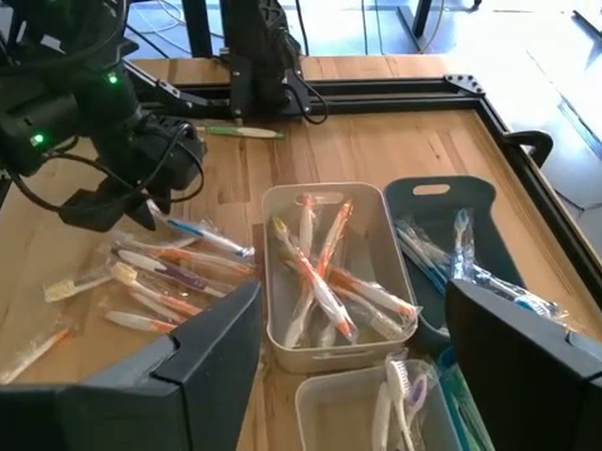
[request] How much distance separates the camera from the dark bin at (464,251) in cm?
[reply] Looks like 44.5 cm.
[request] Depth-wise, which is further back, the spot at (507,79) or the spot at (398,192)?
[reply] The spot at (507,79).
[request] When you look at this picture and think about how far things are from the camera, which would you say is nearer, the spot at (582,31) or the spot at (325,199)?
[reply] Closer: the spot at (325,199)
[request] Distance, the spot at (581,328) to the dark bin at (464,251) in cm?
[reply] Estimated: 16.9 cm.
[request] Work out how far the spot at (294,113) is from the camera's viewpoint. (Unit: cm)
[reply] Close to 65.4 cm.
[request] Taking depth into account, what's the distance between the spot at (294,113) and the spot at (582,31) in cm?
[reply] About 312.0 cm.
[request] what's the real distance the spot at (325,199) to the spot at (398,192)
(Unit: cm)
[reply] 8.9 cm or so.
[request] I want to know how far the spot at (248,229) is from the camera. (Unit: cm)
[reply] Estimated at 52.4 cm.
